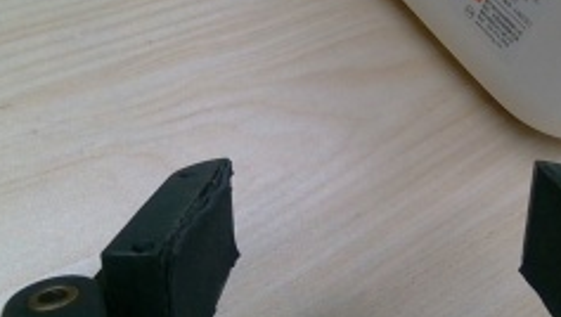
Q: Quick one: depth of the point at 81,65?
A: 17.3 centimeters
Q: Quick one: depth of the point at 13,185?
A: 14.9 centimeters
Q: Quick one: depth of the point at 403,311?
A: 13.0 centimeters
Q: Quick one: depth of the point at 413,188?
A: 15.0 centimeters
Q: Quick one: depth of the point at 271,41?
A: 18.1 centimeters
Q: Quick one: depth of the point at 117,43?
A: 17.9 centimeters
